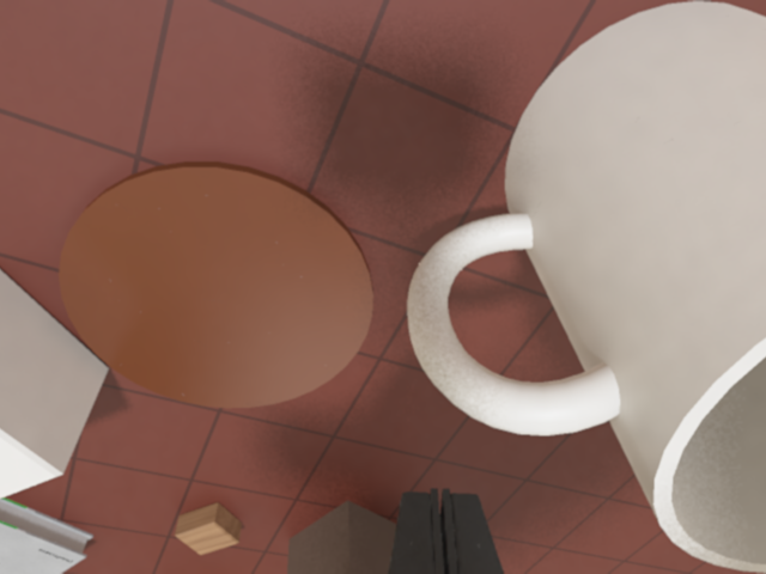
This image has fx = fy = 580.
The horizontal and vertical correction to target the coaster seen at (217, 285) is 69 millimetres left and 17 millimetres up.
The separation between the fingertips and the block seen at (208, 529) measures 173 millimetres.
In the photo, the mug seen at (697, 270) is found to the right of the gripper.
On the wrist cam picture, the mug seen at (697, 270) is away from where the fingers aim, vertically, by 65 millimetres up.
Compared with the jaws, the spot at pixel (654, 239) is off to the right.
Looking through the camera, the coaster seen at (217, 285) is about 191 millimetres away.
